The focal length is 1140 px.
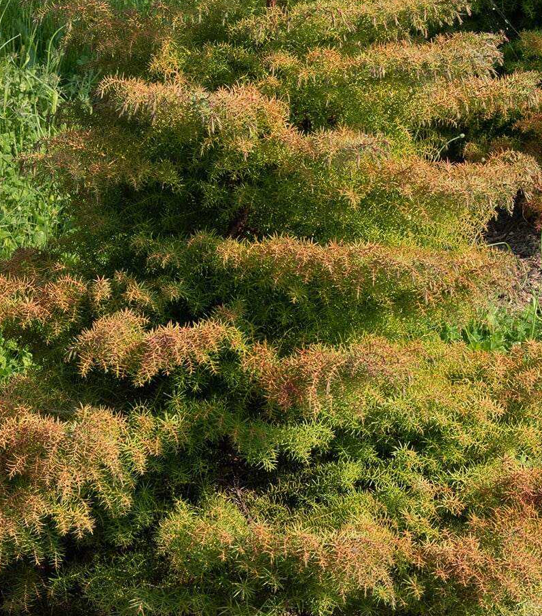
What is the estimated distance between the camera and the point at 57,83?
504 cm

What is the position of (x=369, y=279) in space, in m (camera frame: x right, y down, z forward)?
(0.21, -0.06, 2.43)

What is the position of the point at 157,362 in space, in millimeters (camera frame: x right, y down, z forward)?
(-234, 111, 2378)

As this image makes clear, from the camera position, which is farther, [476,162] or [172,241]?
[476,162]

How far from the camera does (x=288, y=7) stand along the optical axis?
2.61 m

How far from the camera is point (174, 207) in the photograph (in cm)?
271

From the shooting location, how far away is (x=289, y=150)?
2450 mm

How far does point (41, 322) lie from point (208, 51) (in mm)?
737

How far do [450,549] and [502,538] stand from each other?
123 mm

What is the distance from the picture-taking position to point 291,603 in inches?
100

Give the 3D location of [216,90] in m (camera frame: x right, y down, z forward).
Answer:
(-0.12, -0.49, 2.53)

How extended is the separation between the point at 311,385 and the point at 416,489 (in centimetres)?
48

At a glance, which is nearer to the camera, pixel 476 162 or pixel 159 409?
pixel 159 409

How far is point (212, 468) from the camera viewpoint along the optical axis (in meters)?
2.68

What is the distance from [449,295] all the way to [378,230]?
0.79ft

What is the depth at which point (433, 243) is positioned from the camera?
8.93ft

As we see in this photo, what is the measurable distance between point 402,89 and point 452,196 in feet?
0.96

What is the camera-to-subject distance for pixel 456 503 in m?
2.62

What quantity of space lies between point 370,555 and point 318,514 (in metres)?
0.24

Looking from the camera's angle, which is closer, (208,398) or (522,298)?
(208,398)

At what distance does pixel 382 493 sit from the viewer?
8.76ft
